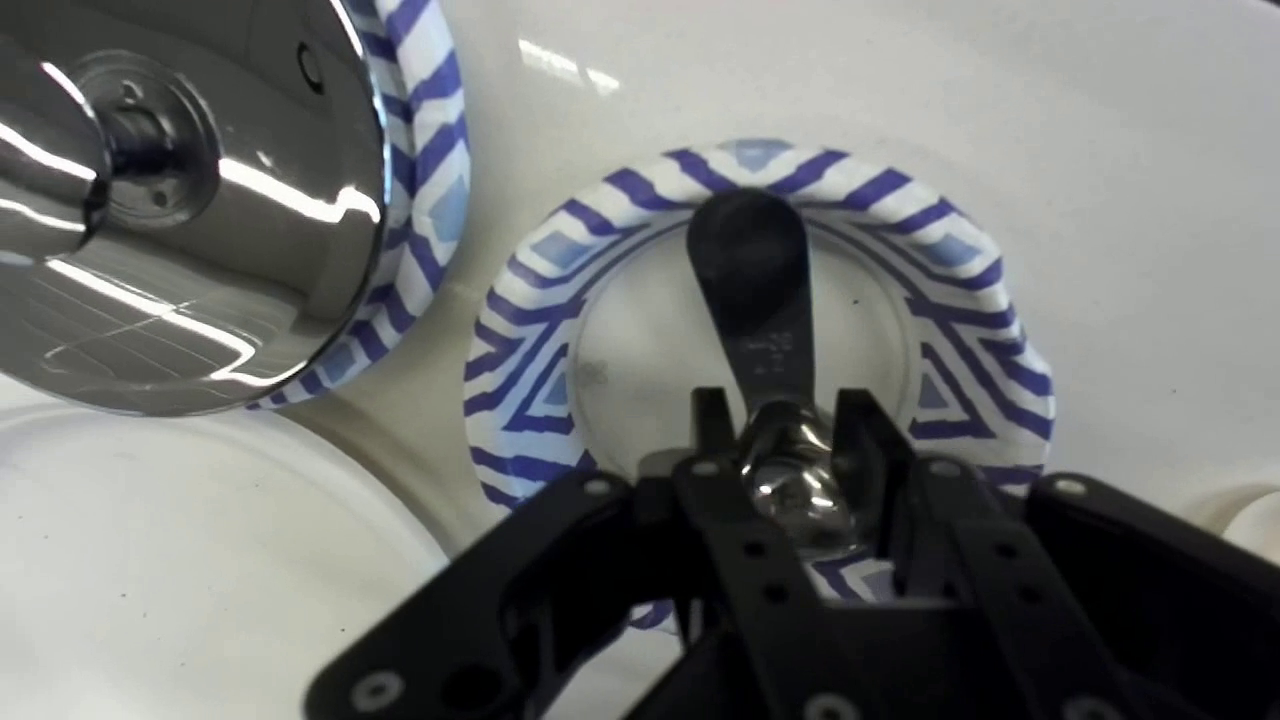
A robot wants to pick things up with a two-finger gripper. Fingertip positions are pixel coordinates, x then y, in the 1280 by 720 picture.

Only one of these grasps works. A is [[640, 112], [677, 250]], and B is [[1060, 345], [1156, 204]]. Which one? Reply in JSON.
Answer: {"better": "A", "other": "finger_hits_object"}

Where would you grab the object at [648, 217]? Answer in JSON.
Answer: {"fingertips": [[730, 77], [739, 231]]}

